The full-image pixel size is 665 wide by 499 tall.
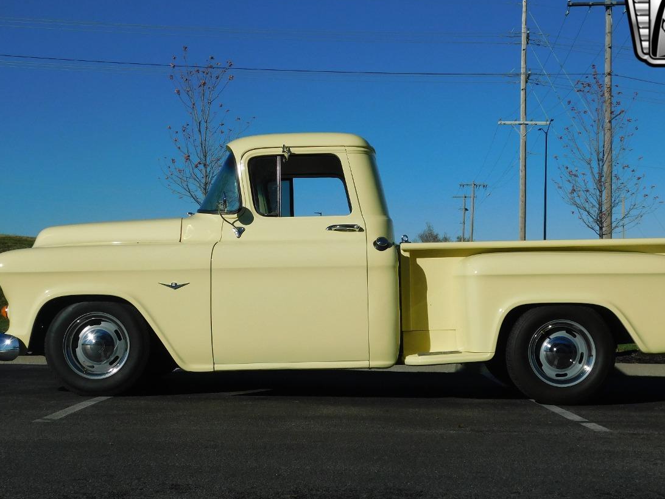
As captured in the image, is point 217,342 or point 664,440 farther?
point 217,342

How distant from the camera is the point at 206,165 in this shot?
663 inches

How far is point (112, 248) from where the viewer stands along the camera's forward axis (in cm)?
674

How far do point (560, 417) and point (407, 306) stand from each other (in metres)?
1.48

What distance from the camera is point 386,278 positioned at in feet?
21.2

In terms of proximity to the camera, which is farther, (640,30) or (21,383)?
(640,30)

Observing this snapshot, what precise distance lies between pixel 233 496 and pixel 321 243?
9.66 ft

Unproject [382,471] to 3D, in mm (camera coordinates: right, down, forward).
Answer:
(278, 1246, 4487)

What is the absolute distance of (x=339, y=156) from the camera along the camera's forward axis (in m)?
6.95

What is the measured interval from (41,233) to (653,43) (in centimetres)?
1196

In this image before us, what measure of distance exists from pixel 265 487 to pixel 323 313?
246cm

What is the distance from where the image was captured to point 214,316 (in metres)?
6.55

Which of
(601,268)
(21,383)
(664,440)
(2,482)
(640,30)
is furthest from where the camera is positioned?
(640,30)

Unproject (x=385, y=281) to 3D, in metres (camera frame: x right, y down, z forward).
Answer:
(0.43, 0.26, 6.48)

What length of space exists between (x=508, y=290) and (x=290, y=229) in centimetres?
186

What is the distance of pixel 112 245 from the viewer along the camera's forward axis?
6.81 metres

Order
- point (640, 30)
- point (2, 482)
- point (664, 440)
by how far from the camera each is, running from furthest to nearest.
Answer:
point (640, 30) > point (664, 440) > point (2, 482)

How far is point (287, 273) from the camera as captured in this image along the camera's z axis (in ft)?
21.4

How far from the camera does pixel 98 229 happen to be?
277 inches

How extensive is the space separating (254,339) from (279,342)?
20 cm

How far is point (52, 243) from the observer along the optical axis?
7137mm

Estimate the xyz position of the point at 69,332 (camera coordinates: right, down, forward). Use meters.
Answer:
(-2.20, 0.70, 6.75)

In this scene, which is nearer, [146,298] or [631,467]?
[631,467]
